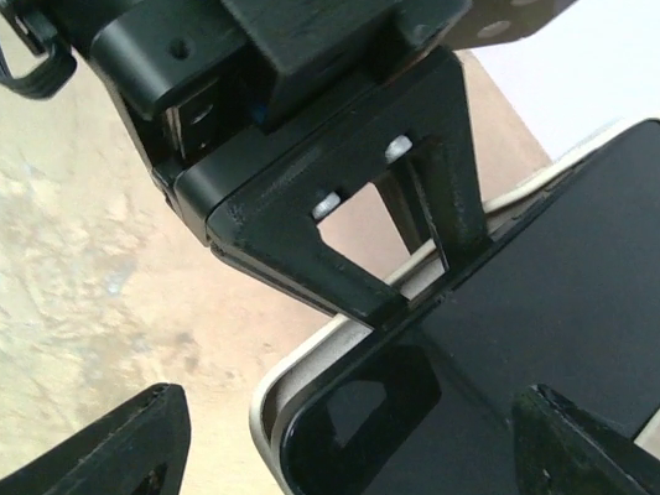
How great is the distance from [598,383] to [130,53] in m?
0.127

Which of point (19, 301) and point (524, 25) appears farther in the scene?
point (19, 301)

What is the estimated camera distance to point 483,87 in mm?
639

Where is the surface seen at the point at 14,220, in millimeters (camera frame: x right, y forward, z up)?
(-236, 366, 20)

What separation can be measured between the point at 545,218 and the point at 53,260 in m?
0.351

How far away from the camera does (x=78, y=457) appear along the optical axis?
6.5 cm

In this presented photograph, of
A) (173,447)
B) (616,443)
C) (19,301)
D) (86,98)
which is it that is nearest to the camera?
(616,443)

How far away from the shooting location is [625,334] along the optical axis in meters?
0.125

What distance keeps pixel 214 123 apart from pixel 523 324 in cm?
8.4

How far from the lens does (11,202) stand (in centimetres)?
37.3

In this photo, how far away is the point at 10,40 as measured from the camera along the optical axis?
1.470 ft

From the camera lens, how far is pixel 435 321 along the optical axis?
0.107 m

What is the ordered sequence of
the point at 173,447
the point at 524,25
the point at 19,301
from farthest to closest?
the point at 19,301
the point at 524,25
the point at 173,447

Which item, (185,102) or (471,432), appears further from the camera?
(471,432)

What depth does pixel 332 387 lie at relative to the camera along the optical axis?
97 mm

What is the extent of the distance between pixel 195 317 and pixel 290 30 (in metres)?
0.319

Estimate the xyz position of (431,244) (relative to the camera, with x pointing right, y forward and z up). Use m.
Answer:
(0.027, 0.128, 0.001)

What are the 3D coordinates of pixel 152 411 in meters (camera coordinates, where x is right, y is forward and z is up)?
(-0.029, 0.081, -0.027)

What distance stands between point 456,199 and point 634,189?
56mm

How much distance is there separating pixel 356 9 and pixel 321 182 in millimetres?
33

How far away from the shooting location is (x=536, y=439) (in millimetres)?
82

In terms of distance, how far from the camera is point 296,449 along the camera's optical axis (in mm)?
93

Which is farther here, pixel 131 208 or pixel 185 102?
pixel 131 208
